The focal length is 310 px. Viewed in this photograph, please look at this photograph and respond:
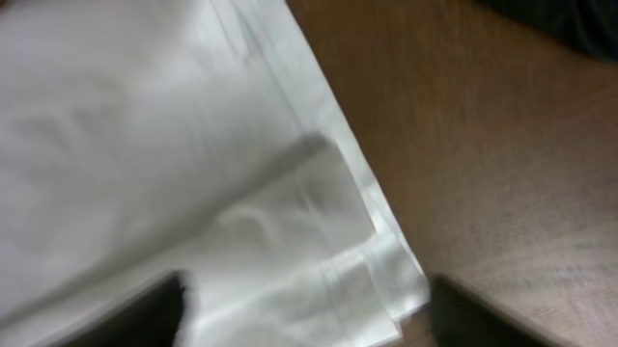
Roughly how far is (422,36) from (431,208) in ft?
0.248

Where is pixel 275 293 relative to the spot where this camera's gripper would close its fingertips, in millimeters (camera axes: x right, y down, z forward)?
(-14, 24, 56)

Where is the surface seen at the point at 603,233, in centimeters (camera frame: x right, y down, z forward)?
(12.5, 2.6, 13.1)

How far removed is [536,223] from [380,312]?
79 millimetres

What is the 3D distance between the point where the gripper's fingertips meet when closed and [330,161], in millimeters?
64

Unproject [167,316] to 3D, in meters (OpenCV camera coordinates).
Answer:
(-0.033, 0.034, 0.074)

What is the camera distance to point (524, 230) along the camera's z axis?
135mm

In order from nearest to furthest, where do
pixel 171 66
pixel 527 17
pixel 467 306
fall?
pixel 467 306
pixel 527 17
pixel 171 66

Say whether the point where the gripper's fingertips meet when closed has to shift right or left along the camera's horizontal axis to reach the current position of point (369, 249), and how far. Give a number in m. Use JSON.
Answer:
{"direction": "right", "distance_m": 0.029}

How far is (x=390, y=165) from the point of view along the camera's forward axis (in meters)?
0.140

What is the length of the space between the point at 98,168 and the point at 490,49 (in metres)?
0.192

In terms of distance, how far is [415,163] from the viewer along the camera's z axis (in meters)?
0.139

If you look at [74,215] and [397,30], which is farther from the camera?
[74,215]

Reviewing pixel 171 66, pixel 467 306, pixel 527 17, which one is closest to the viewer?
pixel 467 306

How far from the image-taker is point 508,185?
5.29 inches

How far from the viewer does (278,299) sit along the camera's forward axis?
15.1 cm

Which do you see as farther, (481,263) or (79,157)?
(79,157)

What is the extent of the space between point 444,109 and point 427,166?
0.026m

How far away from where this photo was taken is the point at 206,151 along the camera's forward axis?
0.492ft

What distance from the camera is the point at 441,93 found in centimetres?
13.5

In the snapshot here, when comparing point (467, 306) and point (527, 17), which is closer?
point (467, 306)

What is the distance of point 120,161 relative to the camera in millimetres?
156

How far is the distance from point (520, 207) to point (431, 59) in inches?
2.96

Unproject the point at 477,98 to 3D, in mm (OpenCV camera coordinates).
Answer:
(74, -32, 134)

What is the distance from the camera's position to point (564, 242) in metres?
0.133

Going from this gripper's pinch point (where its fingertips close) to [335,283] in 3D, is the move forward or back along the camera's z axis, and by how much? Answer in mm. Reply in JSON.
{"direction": "forward", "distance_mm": 52}

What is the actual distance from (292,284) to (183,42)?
0.126 meters
